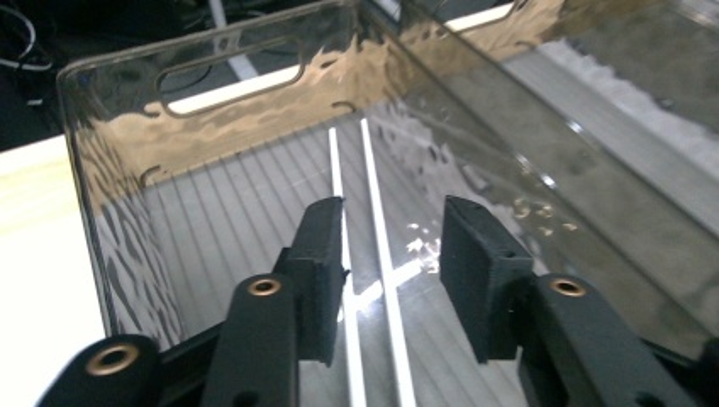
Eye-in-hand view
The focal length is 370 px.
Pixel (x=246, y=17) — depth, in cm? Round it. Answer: approx. 156 centimetres
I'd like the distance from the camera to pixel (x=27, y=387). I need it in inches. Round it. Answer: approx. 6 inches
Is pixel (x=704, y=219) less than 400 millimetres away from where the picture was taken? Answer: yes
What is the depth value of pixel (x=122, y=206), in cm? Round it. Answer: approx. 17 centimetres
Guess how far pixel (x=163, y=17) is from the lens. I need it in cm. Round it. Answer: approx. 116 centimetres
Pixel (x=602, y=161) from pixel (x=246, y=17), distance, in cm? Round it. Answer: approx. 171 centimetres
